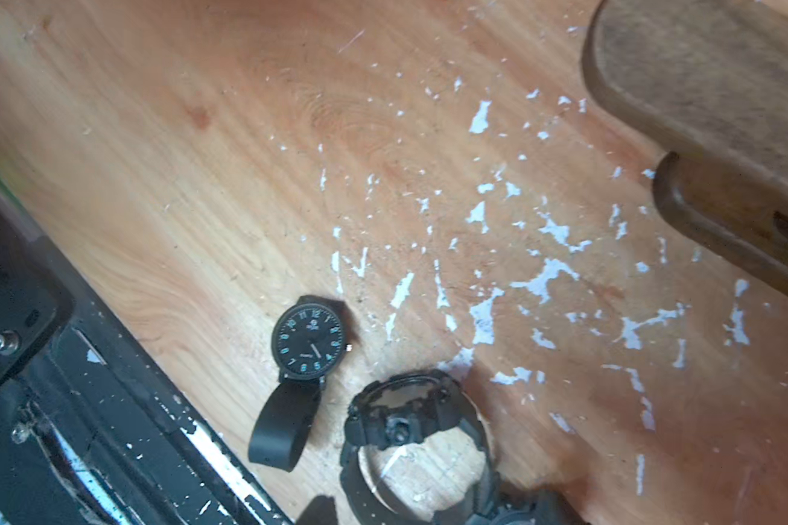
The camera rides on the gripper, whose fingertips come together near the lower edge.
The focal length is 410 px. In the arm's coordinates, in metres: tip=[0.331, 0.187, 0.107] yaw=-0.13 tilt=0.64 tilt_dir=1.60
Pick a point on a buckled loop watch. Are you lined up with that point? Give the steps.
Buckled loop watch: at (418, 427)
Going straight down, the gripper lands at: (465, 439)
Offset right in the image ≈ -0.018 m
Offset up in the image ≈ 0.008 m
Image right, in the arm's axes = (cos(yaw), sin(yaw)) = (cos(-0.13), sin(-0.13)) = (0.992, -0.130)
Image up, in the arm's axes = (-sin(yaw), cos(yaw)) = (0.130, 0.992)
Move = offset right × image right + offset up × image up = -0.018 × (0.992, -0.130) + 0.008 × (0.130, 0.992) = (-0.017, 0.010) m
Goal = tip + move = (0.331, 0.187) + (-0.017, 0.010) = (0.314, 0.197) m
Distance to move = √((-0.017)² + 0.010²) = 0.01972 m
Lined up (within 0.02 m)? 0.01972 < 0.02, so yes
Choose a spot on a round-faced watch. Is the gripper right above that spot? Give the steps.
Round-faced watch: at (308, 334)
Going straight down, the gripper lands at: (465, 439)
Offset right in the image ≈ -0.072 m
Offset up in the image ≈ 0.043 m
Image right, in the arm's axes = (cos(yaw), sin(yaw)) = (cos(-0.13), sin(-0.13)) = (0.992, -0.130)
Image up, in the arm's axes = (-sin(yaw), cos(yaw)) = (0.130, 0.992)
Move = offset right × image right + offset up × image up = -0.072 × (0.992, -0.130) + 0.043 × (0.130, 0.992) = (-0.066, 0.052) m
Goal = tip + move = (0.331, 0.187) + (-0.066, 0.052) = (0.265, 0.239) m
Distance to move = √((-0.066)² + 0.052²) = 0.084 m
Lined up (within 0.02 m)? 0.084 ≥ 0.02, so no
